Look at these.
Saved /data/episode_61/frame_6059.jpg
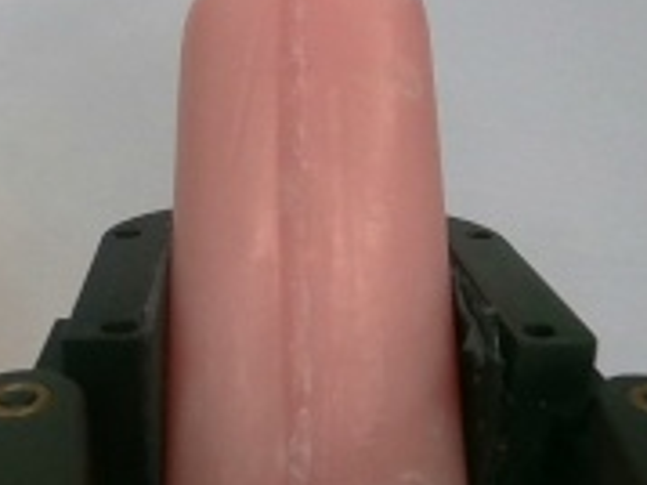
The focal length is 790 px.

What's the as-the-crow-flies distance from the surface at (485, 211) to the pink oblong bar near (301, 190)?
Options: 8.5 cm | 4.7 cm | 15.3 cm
15.3 cm
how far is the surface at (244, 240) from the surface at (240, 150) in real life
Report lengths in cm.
1.1 cm.
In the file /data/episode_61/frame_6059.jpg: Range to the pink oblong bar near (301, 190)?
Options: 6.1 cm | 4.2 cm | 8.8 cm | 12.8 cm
8.8 cm
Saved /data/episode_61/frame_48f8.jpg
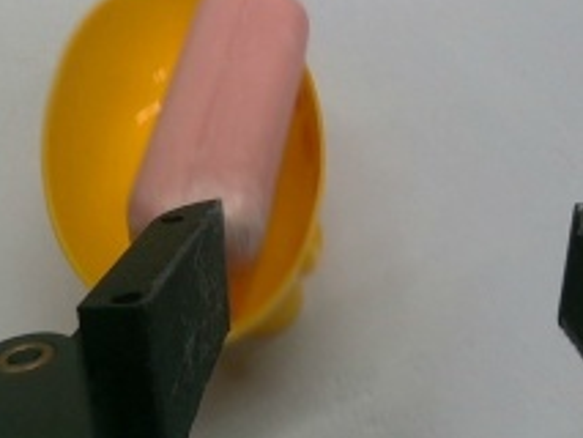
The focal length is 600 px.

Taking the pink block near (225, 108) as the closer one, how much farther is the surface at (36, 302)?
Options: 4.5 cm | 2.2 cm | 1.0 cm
4.5 cm
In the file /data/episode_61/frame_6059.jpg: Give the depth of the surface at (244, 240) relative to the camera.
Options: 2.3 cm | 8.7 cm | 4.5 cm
8.7 cm
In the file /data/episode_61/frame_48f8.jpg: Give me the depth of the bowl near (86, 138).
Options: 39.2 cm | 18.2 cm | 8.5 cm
18.2 cm
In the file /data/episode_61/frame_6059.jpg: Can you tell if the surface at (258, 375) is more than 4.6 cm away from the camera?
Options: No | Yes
Yes
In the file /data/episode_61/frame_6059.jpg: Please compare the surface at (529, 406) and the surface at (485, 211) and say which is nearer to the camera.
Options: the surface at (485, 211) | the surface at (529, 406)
the surface at (529, 406)
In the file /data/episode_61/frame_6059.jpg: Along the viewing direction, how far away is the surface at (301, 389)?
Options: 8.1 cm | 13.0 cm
8.1 cm
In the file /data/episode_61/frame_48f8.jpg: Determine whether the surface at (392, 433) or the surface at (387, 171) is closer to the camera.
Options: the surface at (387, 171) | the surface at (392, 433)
the surface at (392, 433)
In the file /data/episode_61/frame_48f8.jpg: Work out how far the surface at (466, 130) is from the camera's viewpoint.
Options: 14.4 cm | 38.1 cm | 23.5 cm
23.5 cm
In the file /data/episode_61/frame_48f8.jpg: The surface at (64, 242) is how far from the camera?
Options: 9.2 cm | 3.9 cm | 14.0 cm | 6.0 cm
14.0 cm
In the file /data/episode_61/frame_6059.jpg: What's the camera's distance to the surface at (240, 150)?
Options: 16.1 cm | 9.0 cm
9.0 cm
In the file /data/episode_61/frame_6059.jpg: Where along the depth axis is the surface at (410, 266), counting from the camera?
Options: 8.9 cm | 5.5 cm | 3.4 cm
8.9 cm
